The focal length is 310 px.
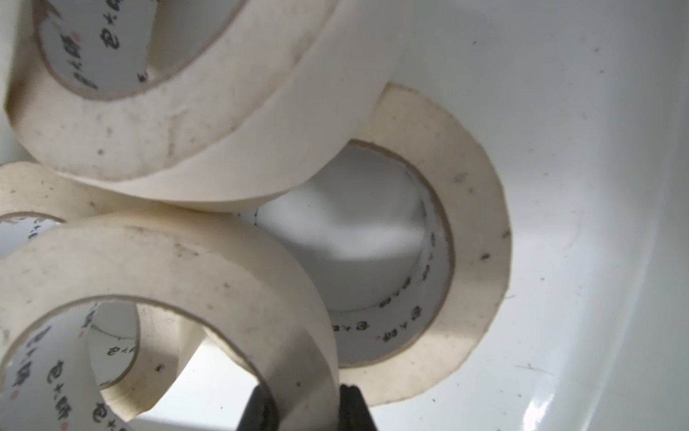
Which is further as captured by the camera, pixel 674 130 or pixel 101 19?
pixel 674 130

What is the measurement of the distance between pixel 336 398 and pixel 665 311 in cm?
15.1

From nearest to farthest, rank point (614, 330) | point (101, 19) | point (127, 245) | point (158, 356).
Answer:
point (127, 245), point (101, 19), point (158, 356), point (614, 330)

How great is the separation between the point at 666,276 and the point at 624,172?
4.8 centimetres

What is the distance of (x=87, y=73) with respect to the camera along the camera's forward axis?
84mm

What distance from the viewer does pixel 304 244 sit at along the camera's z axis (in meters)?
0.144

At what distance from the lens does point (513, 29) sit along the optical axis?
12.3 cm

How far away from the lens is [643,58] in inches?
4.91

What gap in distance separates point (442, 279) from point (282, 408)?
0.067m

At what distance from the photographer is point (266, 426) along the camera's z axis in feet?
0.244

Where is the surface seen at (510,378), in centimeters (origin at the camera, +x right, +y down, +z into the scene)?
(7.8, 7.2, 15.5)

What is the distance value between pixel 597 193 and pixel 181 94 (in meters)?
0.152

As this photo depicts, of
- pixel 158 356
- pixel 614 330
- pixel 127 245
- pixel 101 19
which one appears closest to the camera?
pixel 127 245

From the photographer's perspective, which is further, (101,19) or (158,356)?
(158,356)

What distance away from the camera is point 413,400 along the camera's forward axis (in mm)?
161

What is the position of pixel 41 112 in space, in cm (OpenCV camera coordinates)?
(-7.5, -2.4, 6.9)

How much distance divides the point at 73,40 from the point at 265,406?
0.111 metres

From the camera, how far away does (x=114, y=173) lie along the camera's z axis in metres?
0.063

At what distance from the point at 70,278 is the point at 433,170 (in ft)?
0.352

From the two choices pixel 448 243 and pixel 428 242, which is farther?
pixel 428 242

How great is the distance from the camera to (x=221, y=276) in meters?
0.076

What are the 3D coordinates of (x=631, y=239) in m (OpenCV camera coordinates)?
(0.115, 0.010, 0.139)

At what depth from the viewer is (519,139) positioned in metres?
0.131
